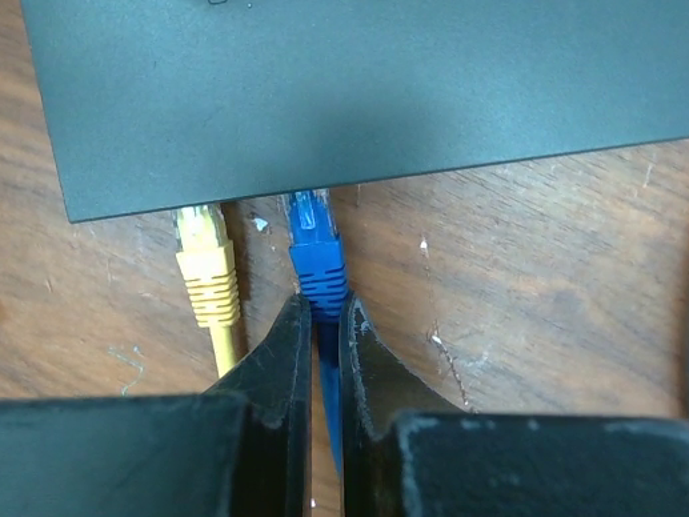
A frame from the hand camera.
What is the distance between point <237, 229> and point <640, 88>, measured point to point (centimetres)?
They're about 10.8 centimetres apart.

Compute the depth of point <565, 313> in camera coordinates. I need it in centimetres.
Around 15.0 centimetres.

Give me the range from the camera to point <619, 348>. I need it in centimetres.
It's roughly 15.1 centimetres from the lens.

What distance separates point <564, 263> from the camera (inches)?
5.8 inches from the camera.

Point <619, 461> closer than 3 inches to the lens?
Yes.

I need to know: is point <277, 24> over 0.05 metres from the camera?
Yes.

